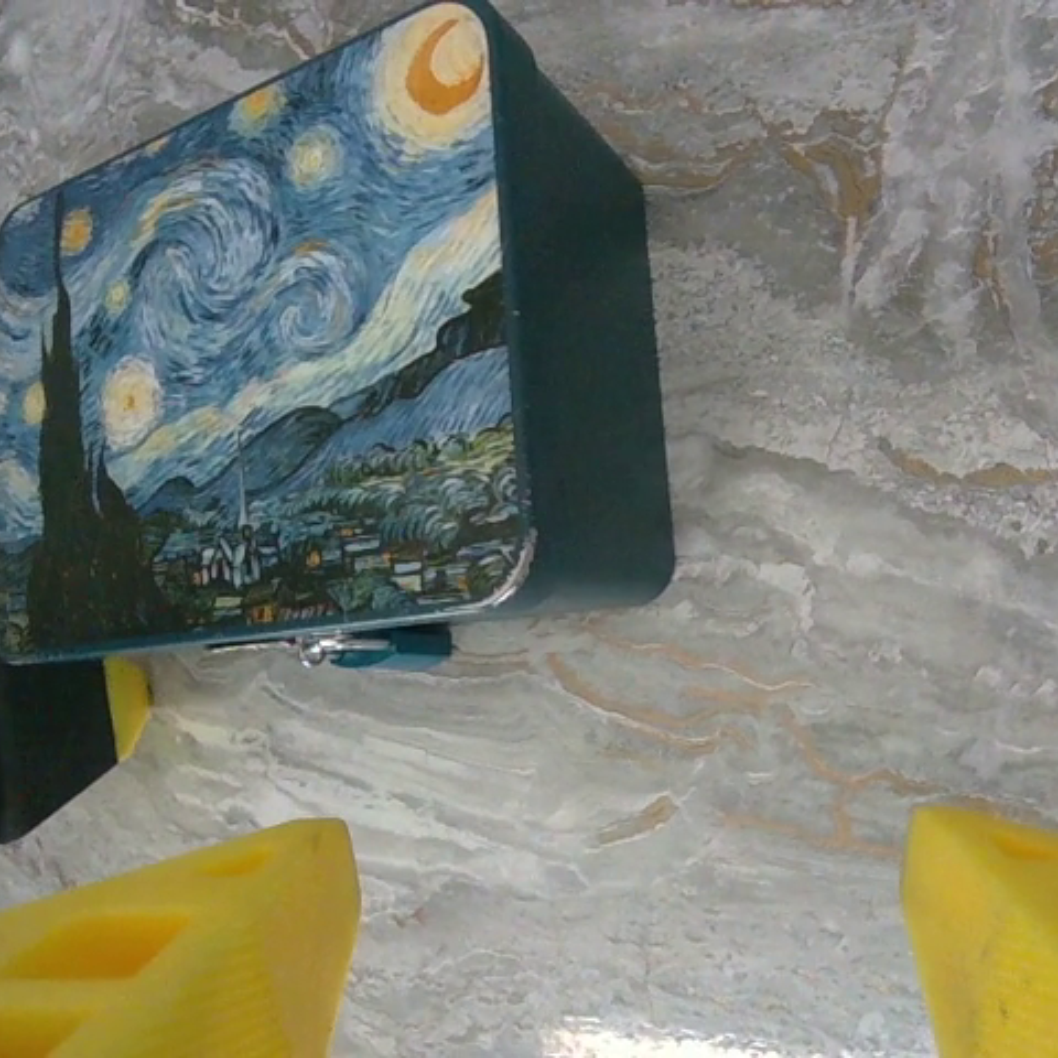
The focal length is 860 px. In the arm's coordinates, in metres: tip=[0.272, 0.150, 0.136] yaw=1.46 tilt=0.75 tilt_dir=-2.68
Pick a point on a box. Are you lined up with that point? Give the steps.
Box: pixel (267, 355)
Going straight down, the gripper lands at: (861, 749)
Offset right in the image: about -0.108 m
Offset up in the image: about 0.088 m
Image right, in the arm's axes = (cos(yaw), sin(yaw)) = (cos(1.46), sin(1.46)) = (0.111, 0.994)
Image up, in the arm's axes = (-sin(yaw), cos(yaw)) = (-0.994, 0.111)
Move = offset right * image right + offset up * image up = -0.108 * (0.111, 0.994) + 0.088 * (-0.994, 0.111) = (-0.099, -0.098) m
Target = tip + move = (0.272, 0.150) + (-0.099, -0.098) = (0.173, 0.052) m
Distance to move = sqrt((-0.099)^2 + (-0.098)^2) = 0.139 m
Lined up (within 0.02 m)? 0.139 >= 0.02, so no
